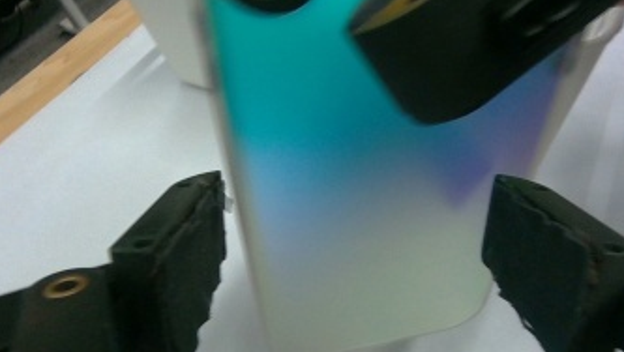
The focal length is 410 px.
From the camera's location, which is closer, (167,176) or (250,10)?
(250,10)

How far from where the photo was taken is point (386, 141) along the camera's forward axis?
0.102 metres

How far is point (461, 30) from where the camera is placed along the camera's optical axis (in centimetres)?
6.2

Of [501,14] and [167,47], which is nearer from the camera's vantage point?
[501,14]

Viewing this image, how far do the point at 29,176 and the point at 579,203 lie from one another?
351 millimetres

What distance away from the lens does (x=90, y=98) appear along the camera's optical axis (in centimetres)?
33.3

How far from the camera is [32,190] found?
0.281 meters

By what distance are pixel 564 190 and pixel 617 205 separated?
0.025m

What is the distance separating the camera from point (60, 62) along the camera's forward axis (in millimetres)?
411

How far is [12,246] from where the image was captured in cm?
25.5

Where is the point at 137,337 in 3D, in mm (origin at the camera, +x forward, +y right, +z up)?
(69, -30, -28)

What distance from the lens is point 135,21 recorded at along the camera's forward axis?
43.4 centimetres

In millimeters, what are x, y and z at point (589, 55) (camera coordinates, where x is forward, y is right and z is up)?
(148, 102, 44)

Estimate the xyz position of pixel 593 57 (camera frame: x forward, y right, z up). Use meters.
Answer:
(0.150, 0.105, 0.044)

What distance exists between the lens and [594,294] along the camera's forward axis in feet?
0.196

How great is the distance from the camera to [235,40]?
80 mm

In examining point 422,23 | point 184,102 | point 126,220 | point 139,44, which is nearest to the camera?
point 422,23

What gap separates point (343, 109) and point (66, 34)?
1.931m

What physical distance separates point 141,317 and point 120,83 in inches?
12.38

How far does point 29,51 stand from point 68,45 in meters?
1.519

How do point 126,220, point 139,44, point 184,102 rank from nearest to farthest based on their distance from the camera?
1. point 126,220
2. point 184,102
3. point 139,44

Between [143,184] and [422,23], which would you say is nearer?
[422,23]

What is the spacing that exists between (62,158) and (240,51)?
0.894 feet
